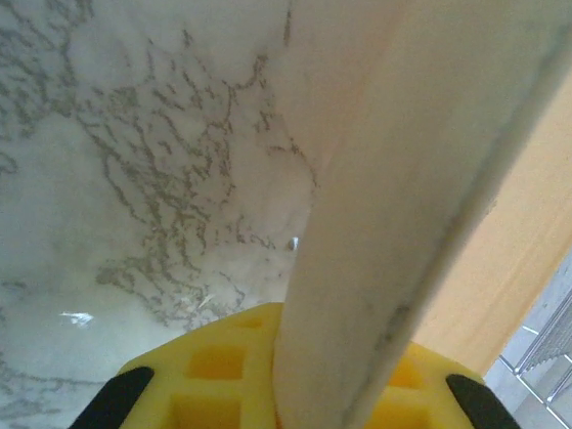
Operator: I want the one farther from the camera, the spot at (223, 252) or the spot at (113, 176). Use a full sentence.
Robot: Given the spot at (223, 252) and the spot at (113, 176), the farther one from the lens is the spot at (223, 252).
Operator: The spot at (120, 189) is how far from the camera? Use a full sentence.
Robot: The spot at (120, 189) appears at a camera distance of 7.3 cm.
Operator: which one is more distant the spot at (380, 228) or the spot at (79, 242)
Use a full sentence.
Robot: Between the spot at (380, 228) and the spot at (79, 242), the one lying at greater depth is the spot at (79, 242).
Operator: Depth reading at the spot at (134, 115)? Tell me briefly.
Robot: The depth of the spot at (134, 115) is 6.8 cm.
